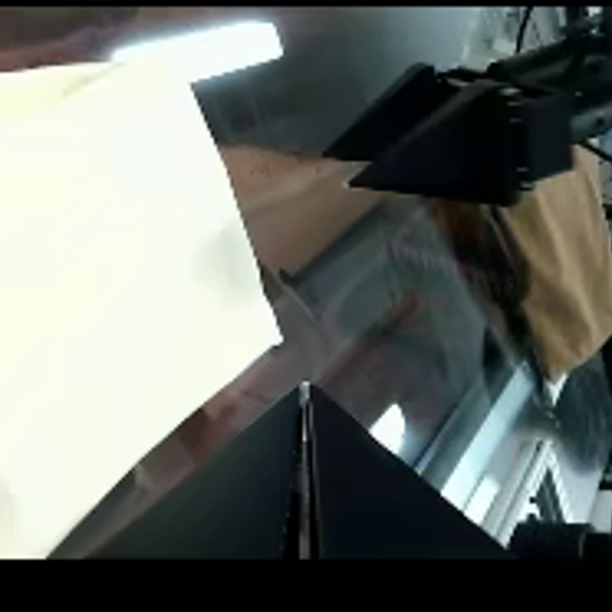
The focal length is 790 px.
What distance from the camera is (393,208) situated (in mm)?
721

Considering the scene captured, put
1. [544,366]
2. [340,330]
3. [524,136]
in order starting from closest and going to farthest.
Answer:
[524,136], [340,330], [544,366]

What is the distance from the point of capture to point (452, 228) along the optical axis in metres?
0.822

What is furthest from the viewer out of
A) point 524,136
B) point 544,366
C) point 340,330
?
point 544,366

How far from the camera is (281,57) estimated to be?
1.973 ft

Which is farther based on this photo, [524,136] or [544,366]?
[544,366]

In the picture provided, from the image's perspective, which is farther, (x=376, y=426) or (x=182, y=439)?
(x=376, y=426)

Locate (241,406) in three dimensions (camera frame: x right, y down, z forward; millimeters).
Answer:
(-42, 66, 520)

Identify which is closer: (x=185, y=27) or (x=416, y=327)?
(x=185, y=27)

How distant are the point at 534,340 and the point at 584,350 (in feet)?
0.227

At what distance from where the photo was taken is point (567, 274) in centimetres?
89.6

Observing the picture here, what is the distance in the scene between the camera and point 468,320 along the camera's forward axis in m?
0.834

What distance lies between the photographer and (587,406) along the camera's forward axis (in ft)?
3.741

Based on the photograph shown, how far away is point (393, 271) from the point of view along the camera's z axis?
0.709 m

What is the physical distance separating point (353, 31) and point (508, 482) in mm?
501

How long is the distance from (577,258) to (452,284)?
0.660ft

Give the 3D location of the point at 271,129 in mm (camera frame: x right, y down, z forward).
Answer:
(-25, -130, 582)

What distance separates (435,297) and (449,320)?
0.109ft

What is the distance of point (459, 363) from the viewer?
31.56 inches

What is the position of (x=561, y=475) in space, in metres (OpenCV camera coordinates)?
(0.325, 0.217, 1.014)

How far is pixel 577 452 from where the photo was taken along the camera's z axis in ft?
3.540

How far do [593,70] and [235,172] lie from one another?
0.789ft

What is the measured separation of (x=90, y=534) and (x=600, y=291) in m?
0.735
